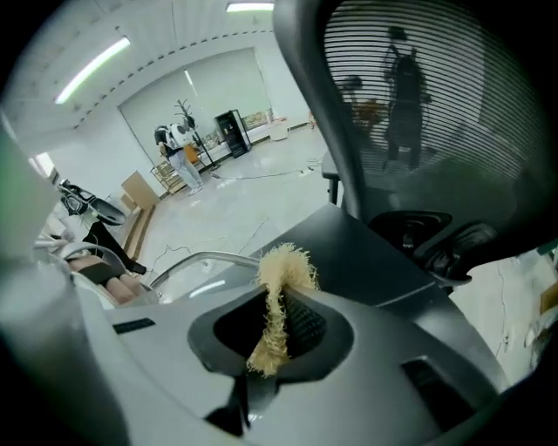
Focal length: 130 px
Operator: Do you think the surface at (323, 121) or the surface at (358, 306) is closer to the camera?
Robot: The surface at (358, 306).
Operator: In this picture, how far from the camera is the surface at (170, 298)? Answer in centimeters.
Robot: 101 cm.
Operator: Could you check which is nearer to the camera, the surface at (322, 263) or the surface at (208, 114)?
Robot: The surface at (322, 263).
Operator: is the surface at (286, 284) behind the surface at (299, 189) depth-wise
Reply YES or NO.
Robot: NO.
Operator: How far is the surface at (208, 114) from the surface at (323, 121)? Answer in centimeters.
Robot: 369 cm.
